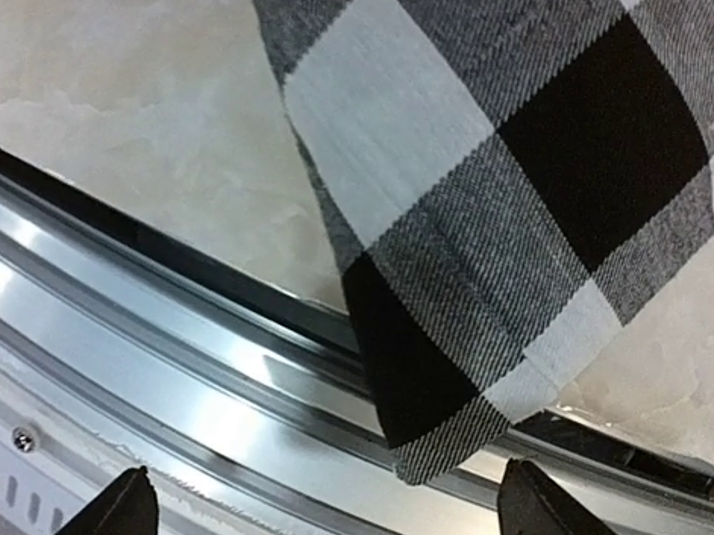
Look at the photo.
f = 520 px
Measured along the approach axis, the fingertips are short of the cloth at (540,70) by 3.5 centimeters.
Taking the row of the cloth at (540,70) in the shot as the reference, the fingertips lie below it.
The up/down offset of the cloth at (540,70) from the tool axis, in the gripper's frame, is 7.7 centimeters up.
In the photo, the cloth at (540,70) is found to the right of the gripper.
